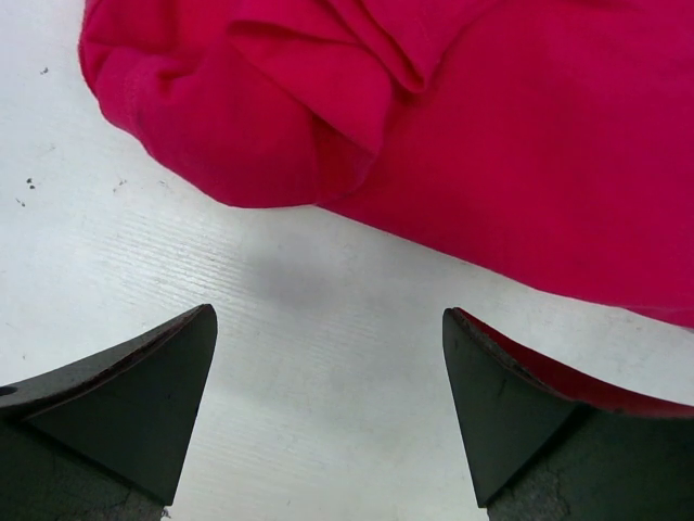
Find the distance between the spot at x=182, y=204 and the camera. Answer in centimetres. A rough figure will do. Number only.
20
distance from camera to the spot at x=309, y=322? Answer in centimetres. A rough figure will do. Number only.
22
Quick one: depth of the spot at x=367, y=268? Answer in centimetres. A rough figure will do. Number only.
22
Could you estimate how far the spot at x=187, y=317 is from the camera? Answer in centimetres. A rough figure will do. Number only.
13
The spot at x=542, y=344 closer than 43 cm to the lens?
Yes.
